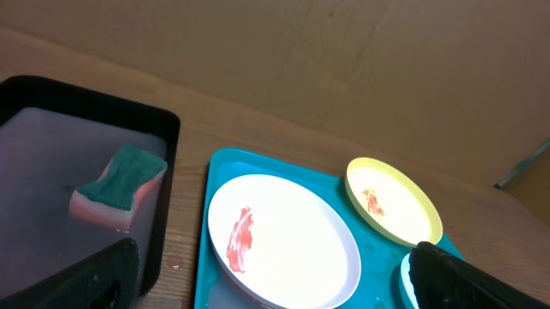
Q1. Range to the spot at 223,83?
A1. Roughly 0.591m.

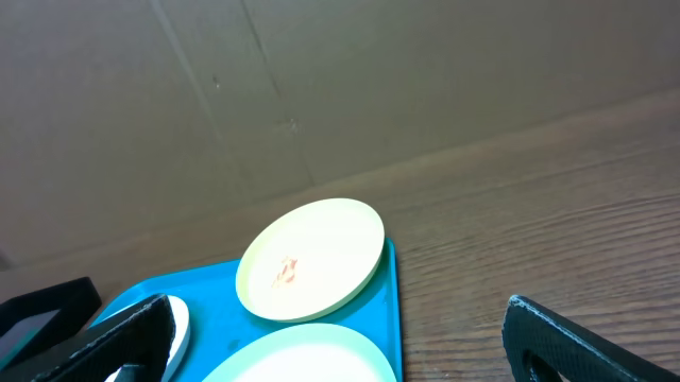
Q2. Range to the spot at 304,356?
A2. Roughly 0.304m.

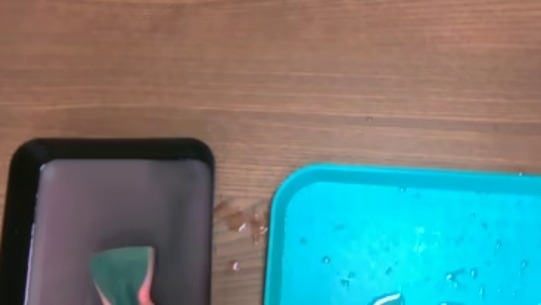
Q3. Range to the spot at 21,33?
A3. Roughly 0.525m.

